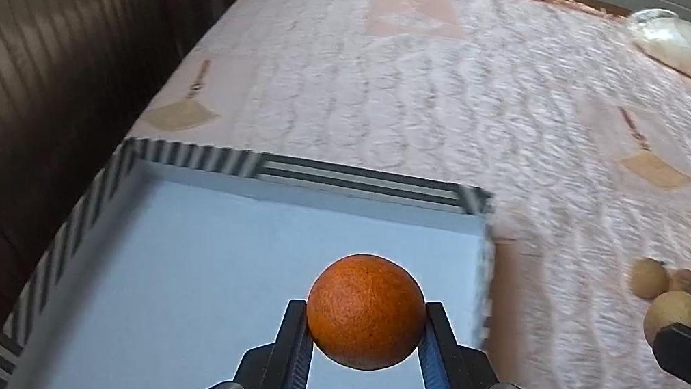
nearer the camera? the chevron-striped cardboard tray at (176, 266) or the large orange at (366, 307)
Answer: The large orange is closer.
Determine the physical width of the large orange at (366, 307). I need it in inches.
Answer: 1.2 inches
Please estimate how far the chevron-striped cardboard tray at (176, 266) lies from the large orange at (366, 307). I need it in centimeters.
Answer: Looks like 15.9 centimeters.
